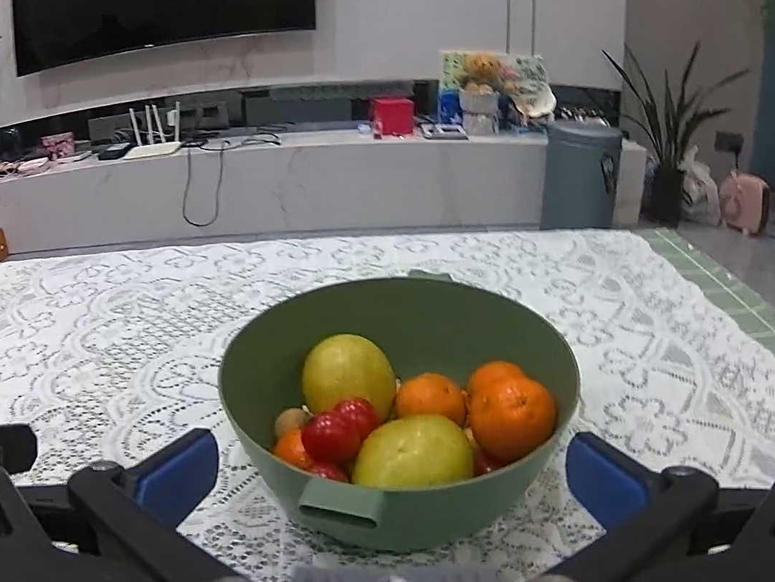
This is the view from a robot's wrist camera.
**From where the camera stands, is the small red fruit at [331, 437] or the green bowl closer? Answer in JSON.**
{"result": "small red fruit"}

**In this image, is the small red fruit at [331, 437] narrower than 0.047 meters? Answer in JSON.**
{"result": true}

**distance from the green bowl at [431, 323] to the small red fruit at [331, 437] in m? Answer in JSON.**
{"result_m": 0.134}

